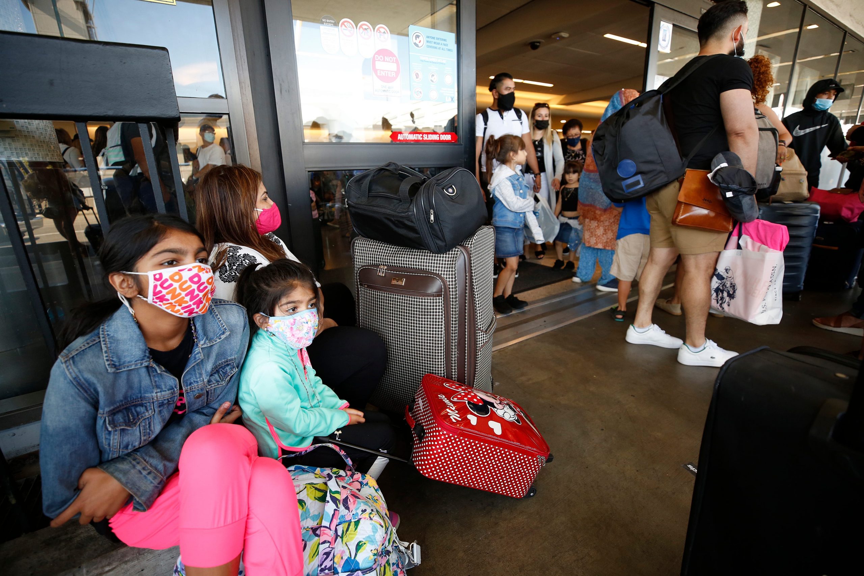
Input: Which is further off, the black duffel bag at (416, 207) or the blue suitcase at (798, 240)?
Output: the blue suitcase
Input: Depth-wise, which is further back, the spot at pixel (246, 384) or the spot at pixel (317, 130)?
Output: the spot at pixel (317, 130)
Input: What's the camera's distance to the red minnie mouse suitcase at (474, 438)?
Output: about 1.3 metres
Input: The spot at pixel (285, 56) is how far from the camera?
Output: about 1.8 metres
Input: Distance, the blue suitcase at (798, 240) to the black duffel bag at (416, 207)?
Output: about 2.5 metres
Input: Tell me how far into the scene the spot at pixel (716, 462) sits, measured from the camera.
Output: about 0.8 metres
